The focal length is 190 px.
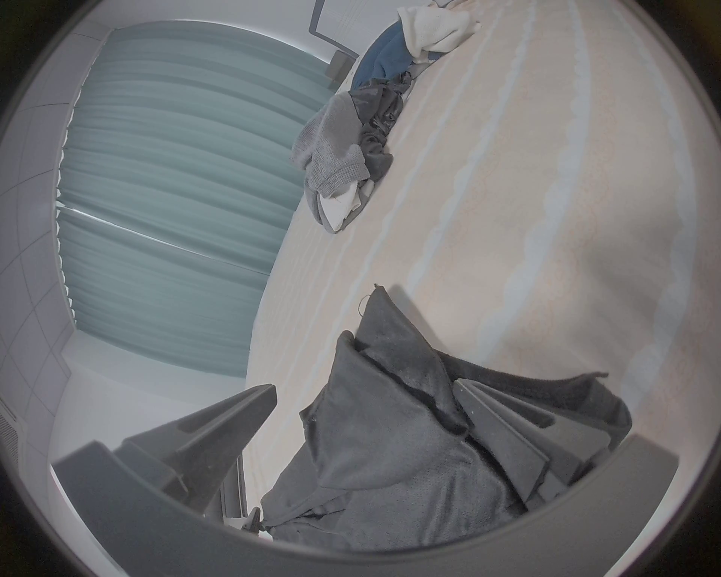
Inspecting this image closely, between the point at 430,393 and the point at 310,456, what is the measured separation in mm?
177

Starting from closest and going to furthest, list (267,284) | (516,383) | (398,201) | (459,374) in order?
1. (516,383)
2. (459,374)
3. (398,201)
4. (267,284)

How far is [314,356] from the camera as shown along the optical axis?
27.7cm

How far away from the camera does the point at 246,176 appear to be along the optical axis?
3.741 ft

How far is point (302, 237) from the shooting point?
0.62m

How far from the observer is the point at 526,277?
3.35 inches

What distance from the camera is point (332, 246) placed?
34.3 centimetres

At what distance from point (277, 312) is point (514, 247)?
662mm

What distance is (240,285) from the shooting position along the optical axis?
5.140ft

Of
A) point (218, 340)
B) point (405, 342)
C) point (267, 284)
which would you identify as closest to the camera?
point (405, 342)

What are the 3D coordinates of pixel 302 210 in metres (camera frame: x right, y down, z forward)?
(-0.272, -0.367, 0.859)

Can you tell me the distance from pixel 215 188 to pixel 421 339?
5.347 ft

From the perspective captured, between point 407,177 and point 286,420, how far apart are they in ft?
1.45

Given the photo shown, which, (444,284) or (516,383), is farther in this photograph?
(444,284)

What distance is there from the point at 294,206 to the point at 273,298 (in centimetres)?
88.7

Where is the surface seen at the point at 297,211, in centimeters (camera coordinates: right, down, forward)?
(-34.9, -42.8, 101.5)

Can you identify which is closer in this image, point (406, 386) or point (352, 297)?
point (406, 386)

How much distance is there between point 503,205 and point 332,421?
226mm

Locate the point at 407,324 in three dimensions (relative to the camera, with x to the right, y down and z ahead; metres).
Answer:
(0.033, 0.025, 0.132)

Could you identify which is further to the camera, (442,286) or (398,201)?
(398,201)

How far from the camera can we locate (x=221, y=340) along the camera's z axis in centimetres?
178.2

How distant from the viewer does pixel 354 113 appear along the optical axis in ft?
0.83

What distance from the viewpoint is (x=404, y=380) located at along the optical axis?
0.379 ft
